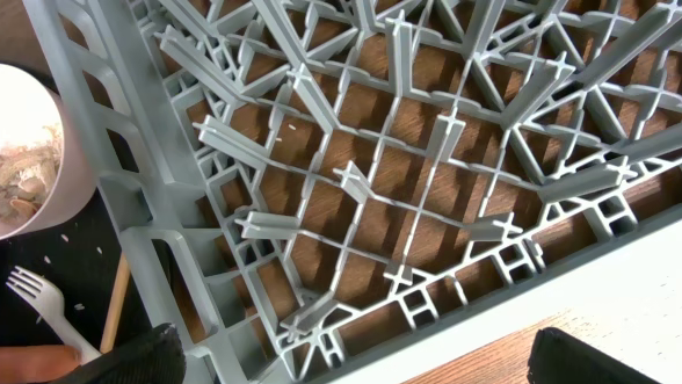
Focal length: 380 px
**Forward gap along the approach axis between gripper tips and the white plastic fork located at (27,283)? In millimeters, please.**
168 millimeters forward.

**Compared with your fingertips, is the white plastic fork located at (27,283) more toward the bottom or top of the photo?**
The white plastic fork located at (27,283) is nearer the top of the photo than the fingertips.

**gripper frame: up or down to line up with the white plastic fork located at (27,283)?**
Go down.

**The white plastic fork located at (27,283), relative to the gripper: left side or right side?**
Left for the white plastic fork located at (27,283).

